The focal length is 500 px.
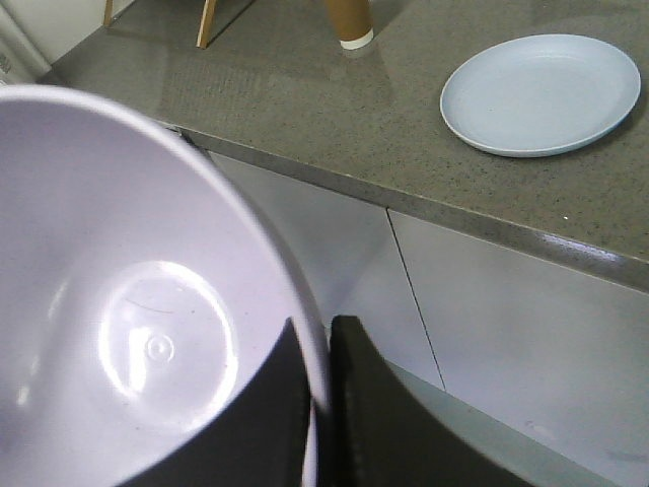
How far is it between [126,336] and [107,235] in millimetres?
33

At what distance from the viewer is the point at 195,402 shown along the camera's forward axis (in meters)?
0.154

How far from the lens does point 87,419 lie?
6.12 inches

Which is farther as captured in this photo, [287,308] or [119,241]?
[119,241]

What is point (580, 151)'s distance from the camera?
565 mm

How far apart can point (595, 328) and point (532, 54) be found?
36.1 centimetres

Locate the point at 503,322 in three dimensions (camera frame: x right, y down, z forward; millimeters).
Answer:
(250, 135, 728)

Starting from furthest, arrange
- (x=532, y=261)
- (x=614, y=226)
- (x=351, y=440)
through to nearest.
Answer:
(x=532, y=261) → (x=614, y=226) → (x=351, y=440)

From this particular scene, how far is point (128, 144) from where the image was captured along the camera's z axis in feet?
0.413

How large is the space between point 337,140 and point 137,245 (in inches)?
22.79

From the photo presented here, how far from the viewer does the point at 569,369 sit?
2.371 feet

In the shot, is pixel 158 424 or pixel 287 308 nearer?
pixel 287 308

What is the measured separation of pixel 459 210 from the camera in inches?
22.50

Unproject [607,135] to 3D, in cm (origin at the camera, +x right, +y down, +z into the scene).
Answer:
(31.1, -10.5, 56.8)

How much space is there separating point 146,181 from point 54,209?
0.033m

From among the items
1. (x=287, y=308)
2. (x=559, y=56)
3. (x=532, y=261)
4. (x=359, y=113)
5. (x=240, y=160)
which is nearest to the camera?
(x=287, y=308)

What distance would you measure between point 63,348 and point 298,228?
2.458 feet

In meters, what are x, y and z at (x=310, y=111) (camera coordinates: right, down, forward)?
(-0.030, -0.183, 0.775)

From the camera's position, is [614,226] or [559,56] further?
[559,56]

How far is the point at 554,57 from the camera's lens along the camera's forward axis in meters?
0.659

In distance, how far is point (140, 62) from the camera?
1.082 meters

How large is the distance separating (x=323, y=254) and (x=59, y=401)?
782 mm

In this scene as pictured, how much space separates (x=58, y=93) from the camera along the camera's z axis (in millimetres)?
115
